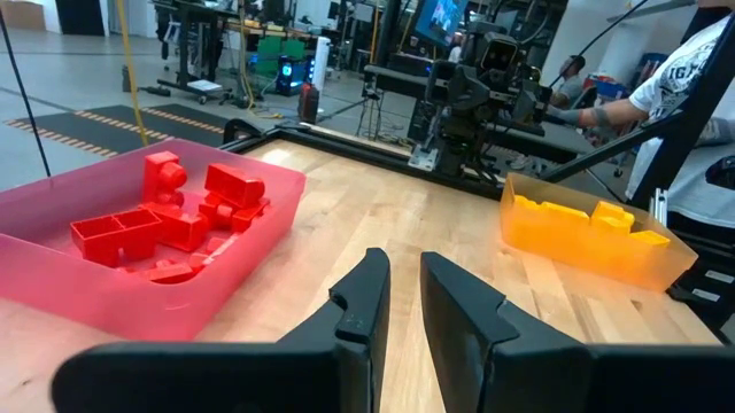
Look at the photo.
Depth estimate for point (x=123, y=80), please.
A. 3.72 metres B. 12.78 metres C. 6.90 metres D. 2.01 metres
A. 3.72 metres
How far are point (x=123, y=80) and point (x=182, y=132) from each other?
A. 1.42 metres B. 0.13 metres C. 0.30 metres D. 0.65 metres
A. 1.42 metres
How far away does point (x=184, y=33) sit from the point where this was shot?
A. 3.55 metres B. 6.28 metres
A. 3.55 metres
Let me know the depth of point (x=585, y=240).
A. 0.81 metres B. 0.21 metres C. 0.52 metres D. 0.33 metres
C. 0.52 metres
